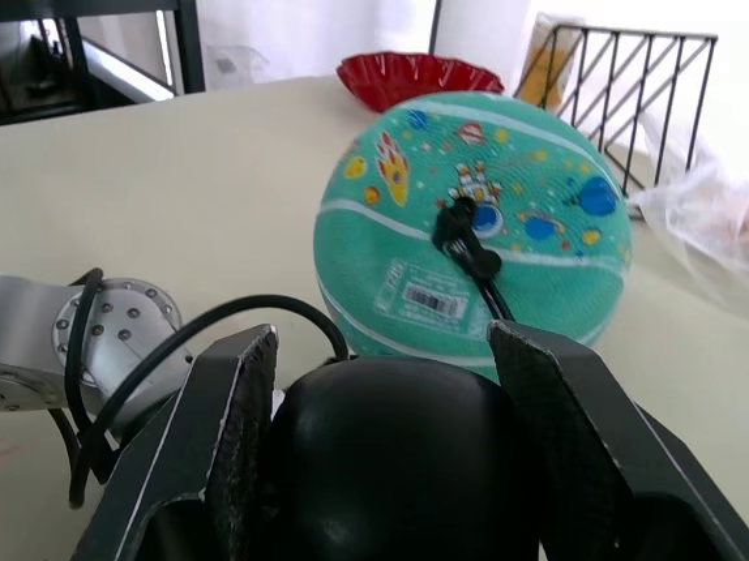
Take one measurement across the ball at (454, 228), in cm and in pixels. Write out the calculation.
Physical size ≈ 14.8 cm
Edges: (321, 206), (629, 259)
Size in pixels = √((629 - 321)² + (259 - 206)²) = 313 px
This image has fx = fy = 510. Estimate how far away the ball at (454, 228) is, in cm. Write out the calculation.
Distance from the camera = focal length · physical size / size in pixels = 510 · 14.8 / 313 = 24.1 cm
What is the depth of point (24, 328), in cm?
22.6
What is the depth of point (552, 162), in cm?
22.7
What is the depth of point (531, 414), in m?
0.080
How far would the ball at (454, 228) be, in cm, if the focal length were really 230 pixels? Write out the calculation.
Distance from the camera = focal length · physical size / size in pixels = 230 · 14.8 / 313 = 10.9 cm
